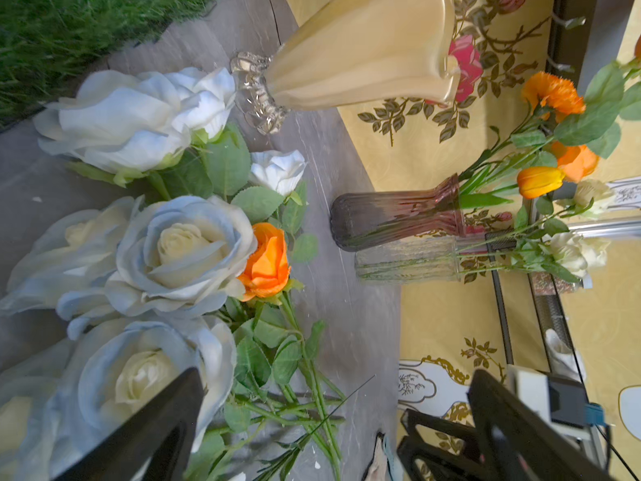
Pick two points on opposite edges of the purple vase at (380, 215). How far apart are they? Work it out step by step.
Physical size ≈ 21.0 cm
Edges: (330, 223), (459, 204)
Size in the image = √((459 − 330)² + (223 − 204)²) = 130 px
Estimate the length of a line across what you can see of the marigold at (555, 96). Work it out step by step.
Physical size ≈ 7.0 cm
Edges: (528, 79), (582, 112)
Size in the image = √((582 − 528)² + (112 − 79)²) = 63 px
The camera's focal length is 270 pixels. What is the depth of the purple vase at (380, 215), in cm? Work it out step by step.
Distance = focal length × physical size ÷ size in the image = 270 × 21.0 ÷ 130 = 43.6 cm
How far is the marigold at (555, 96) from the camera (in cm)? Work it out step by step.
Distance = focal length × physical size ÷ size in the image = 270 × 7.0 ÷ 63 = 30.0 cm
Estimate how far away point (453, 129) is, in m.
0.628
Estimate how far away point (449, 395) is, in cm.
73.9
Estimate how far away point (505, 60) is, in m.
0.500
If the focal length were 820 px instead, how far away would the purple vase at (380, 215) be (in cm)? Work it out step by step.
Distance = focal length × physical size ÷ size in the image = 820 × 21.0 ÷ 130 = 132.5 cm
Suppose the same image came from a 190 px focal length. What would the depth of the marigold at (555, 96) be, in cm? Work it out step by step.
Distance = focal length × physical size ÷ size in the image = 190 × 7.0 ÷ 63 = 21.1 cm
